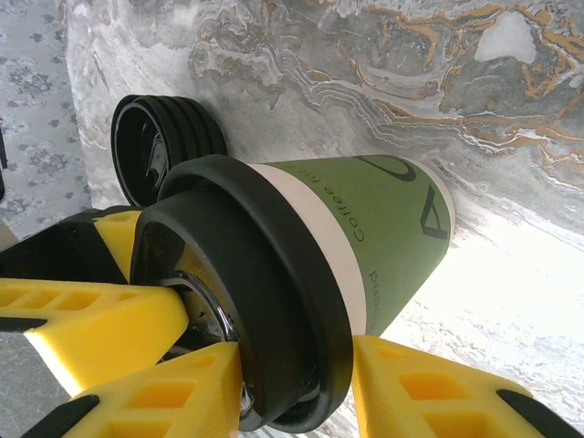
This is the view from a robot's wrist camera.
[request] What is the direct line distance between the spot at <180, 178> and the black lid near <274, 265>? Use inches.
[reply] 1.7
[request] What is the distance between the camera and the black lid near <274, 265>? Use inches.
[reply] 3.4
[request] Please report the distance between the lens and the spot at <147, 165>. Use inches.
[reply] 11.2
[request] Under 6 in from the camera, the spot at <180, 178>?
[reply] Yes.
[request] Compute the depth of the spot at <539, 182> in camera coordinates. Use inches.
[reply] 5.5
[request] Measure the spot at <539, 182> to the spot at <505, 353>, straight line. Use inches.
[reply] 3.3
